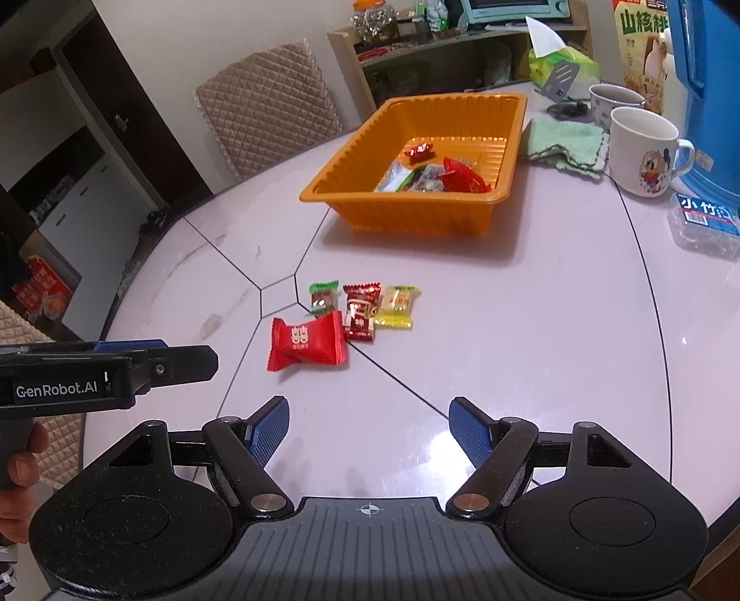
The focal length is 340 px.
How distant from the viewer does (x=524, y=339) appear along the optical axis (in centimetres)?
25.0

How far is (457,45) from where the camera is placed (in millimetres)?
1067

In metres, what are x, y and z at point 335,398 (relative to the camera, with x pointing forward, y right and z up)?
(0.274, -0.027, -0.064)

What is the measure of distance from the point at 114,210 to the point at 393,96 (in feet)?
7.790

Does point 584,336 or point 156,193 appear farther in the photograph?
point 156,193

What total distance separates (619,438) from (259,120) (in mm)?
1247

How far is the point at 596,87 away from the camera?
33.7cm

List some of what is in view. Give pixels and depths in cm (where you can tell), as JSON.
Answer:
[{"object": "green cloth", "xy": [564, 144], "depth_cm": 33.5}, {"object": "big red packet", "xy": [308, 340], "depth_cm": 28.2}, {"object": "orange tray", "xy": [416, 215], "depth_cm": 32.2}, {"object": "white mug", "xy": [645, 153]}, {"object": "tissue pack", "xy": [574, 73], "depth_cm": 35.0}]

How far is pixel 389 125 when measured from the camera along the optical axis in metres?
0.449

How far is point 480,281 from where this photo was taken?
294mm

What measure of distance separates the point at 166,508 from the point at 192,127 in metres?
1.527

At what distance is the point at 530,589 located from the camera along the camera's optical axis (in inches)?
1.35

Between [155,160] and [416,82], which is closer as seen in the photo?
[416,82]

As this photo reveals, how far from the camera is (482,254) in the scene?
312 mm

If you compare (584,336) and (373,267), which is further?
(373,267)

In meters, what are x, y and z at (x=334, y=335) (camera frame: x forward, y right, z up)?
(0.289, -0.029, -0.014)

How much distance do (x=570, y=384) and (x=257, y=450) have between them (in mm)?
216

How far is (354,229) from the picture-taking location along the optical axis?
0.393m
